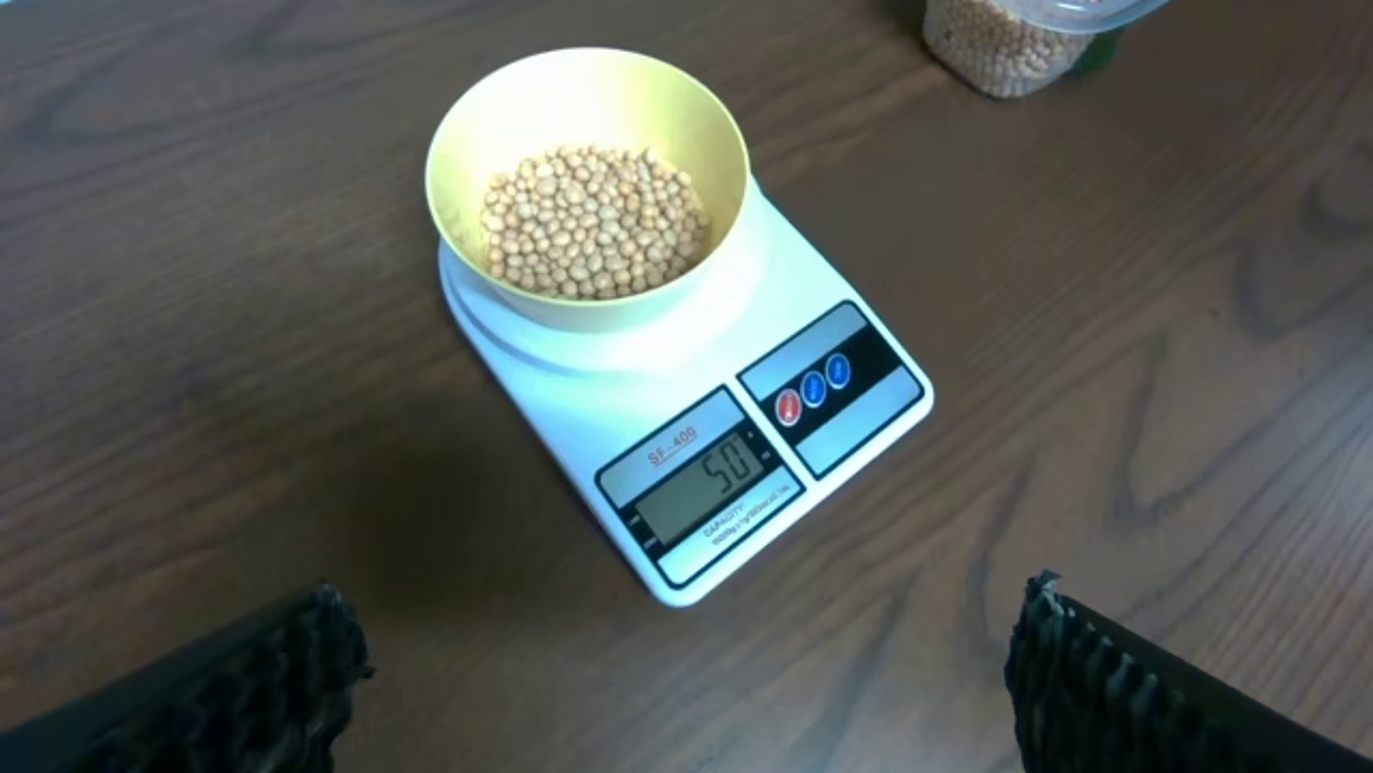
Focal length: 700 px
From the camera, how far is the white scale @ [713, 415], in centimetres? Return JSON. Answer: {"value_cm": 28.6}
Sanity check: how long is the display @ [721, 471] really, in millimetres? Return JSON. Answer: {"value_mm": 50}
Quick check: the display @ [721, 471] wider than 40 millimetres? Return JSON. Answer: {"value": false}
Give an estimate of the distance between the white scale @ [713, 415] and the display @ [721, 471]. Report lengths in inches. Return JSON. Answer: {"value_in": 0.9}
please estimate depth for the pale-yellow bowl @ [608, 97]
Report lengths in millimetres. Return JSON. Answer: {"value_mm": 293}
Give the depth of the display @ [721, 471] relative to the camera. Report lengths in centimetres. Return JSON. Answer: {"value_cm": 27.9}
